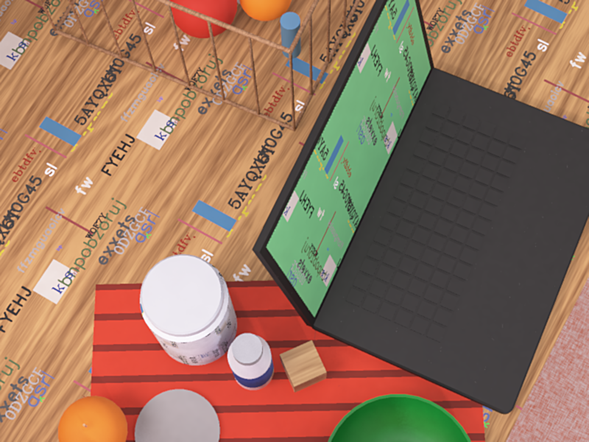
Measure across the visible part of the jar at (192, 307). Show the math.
True size ≈ 8.5 cm
Opposite edges: (147, 323), (229, 296)
Apparent size = √((229 - 147)² + (323 - 296)²) = 86 px
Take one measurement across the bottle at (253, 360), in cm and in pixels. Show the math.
True size ≈ 4.2 cm
Opposite edges: (230, 366), (271, 356)
Apparent size = √((271 - 230)² + (366 - 356)²) = 42 px
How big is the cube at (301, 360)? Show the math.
True size ≈ 4.3 cm
Opposite edges: (295, 347), (311, 384)
Apparent size = √((311 - 295)² + (384 - 347)²) = 40 px
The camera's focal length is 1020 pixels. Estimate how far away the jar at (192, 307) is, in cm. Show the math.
Depth = focal length · true size / apparent size = 1020 · 8.5 / 86 = 100.8 cm
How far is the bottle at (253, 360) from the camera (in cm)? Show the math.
Depth = focal length · true size / apparent size = 1020 · 4.2 / 42 = 102.0 cm
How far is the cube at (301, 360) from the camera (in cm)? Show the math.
Depth = focal length · true size / apparent size = 1020 · 4.3 / 40 = 109.7 cm
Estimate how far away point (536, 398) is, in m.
1.715
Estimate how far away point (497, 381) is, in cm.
108.5
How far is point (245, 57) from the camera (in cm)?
123.2
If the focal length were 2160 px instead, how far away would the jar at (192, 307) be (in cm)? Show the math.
Depth = focal length · true size / apparent size = 2160 · 8.5 / 86 = 213.5 cm
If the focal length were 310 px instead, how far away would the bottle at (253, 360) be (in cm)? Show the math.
Depth = focal length · true size / apparent size = 310 · 4.2 / 42 = 31.0 cm
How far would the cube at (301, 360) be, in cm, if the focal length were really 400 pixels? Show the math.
Depth = focal length · true size / apparent size = 400 · 4.3 / 40 = 43.0 cm
